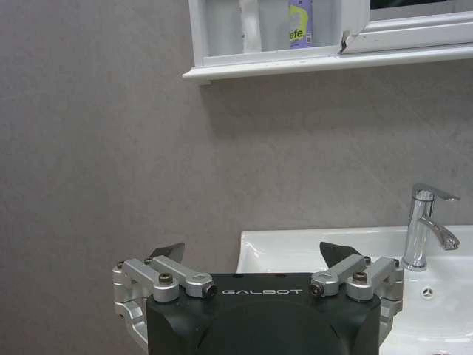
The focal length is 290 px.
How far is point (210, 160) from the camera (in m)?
0.720
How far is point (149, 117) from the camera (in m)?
0.712
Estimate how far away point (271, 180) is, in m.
0.716
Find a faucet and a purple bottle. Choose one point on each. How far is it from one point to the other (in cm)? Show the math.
Faucet: at (424, 194), depth ~ 59.2 cm
Purple bottle: at (296, 36), depth ~ 55.6 cm
Difference across the image ~ 40.6 cm
Depth difference = 59.2 - 55.6 = 3.6 cm
Distance = sqrt(difference across the image**2 + depth difference**2) = sqrt(40.6**2 + 3.6**2) = 40.8 cm
